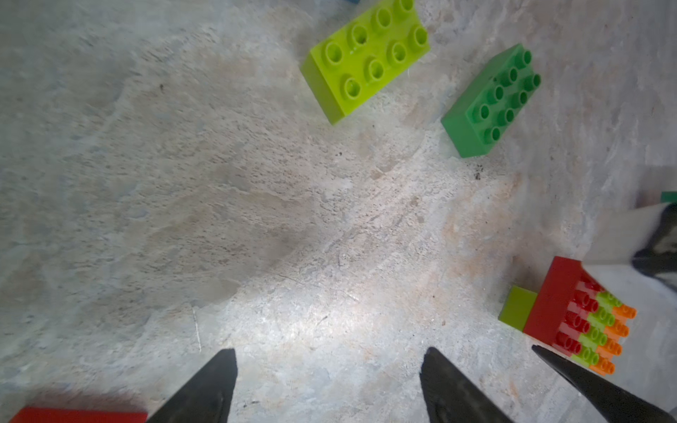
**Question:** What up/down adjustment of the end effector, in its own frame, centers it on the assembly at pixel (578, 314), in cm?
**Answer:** Move 4.5 cm down.

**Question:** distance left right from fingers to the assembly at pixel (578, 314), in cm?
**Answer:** Just about 18.1 cm right.

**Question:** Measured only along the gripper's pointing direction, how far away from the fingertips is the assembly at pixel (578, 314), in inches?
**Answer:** 2.4 in ahead.

